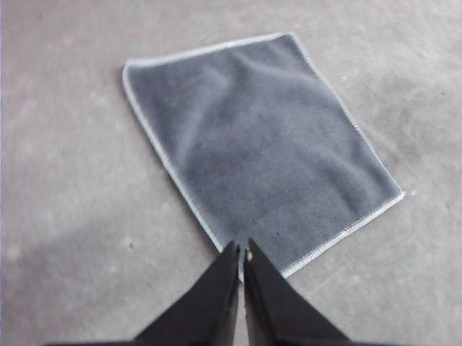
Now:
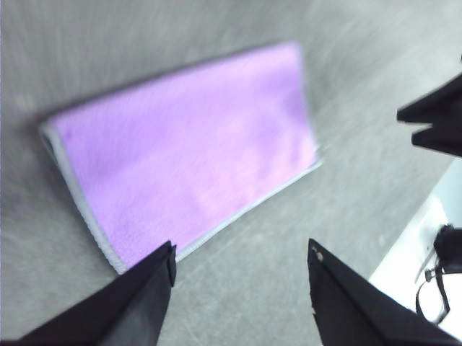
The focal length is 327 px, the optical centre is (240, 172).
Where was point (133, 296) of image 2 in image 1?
on the gripper
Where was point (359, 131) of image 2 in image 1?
[449, 178]
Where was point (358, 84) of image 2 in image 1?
[437, 137]
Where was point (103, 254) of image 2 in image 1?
hidden
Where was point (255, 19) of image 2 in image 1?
[324, 98]
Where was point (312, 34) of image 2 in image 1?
[378, 102]
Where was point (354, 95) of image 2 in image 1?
[434, 146]
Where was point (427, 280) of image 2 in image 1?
out of view
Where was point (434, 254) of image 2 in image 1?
out of view
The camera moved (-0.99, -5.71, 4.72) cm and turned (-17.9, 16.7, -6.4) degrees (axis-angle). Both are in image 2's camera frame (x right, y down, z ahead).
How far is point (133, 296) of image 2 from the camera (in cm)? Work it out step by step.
Match in image 1: it moves with the camera, so can't triangulate
Estimated depth ≈ 8.5 cm
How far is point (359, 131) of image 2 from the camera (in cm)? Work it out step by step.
Match in image 1: (449, 178)
Lens distortion: small
With the camera's turn undone = (449, 178) rotated by (17.9, -16.7, 6.4) degrees = (341, 95)
Shift in y = 95 − 131 = -36 px
Pixels from centre = 95 − 172 = -77 px
Depth = (focal length × move down − pixels from centre × move ahead) ÷ shift = (327 × (-5.71) − (-77) × 4.72) ÷ (-36) = (-1867.17 − (-363.44)) ÷ (-36) = -1503.73 ÷ (-36) = 41.8 cm
